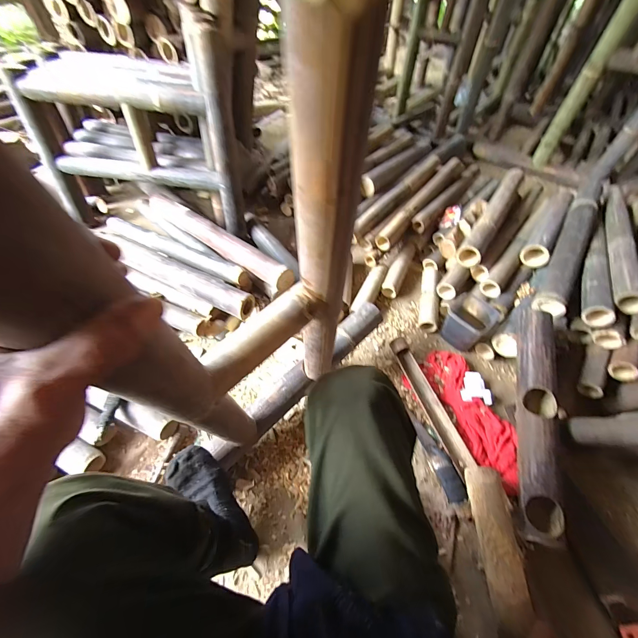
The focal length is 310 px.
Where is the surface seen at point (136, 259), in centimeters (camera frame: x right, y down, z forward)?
(-54.4, -17.6, 91.5)

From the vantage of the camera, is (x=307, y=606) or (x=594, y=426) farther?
(x=594, y=426)

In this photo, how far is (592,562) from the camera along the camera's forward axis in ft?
1.89

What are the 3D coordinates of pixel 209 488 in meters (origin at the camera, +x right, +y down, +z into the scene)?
(-0.208, 0.321, 0.582)

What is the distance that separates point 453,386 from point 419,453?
20.5 cm

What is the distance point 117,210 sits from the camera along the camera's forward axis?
1.27 metres

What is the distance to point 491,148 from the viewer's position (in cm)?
149.1

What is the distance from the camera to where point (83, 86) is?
0.88 metres

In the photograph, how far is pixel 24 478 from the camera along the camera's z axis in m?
0.17

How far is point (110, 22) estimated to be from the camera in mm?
1068

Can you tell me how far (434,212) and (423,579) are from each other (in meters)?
1.07

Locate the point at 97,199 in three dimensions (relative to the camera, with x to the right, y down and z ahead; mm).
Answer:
(-882, -473, 1221)

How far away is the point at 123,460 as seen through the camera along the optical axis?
2.296 ft

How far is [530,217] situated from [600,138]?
1036 mm

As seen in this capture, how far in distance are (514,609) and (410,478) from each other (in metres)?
0.37

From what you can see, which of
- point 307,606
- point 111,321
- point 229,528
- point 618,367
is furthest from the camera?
point 618,367

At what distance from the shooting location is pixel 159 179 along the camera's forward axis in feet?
3.40

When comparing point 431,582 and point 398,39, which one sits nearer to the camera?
point 431,582

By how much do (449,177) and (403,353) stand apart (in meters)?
0.83

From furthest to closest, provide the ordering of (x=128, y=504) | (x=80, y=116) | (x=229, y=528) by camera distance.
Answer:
(x=80, y=116)
(x=229, y=528)
(x=128, y=504)

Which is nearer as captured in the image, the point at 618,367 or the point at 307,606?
the point at 307,606

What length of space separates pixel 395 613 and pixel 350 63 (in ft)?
1.64

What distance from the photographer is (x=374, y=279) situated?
1.00 m
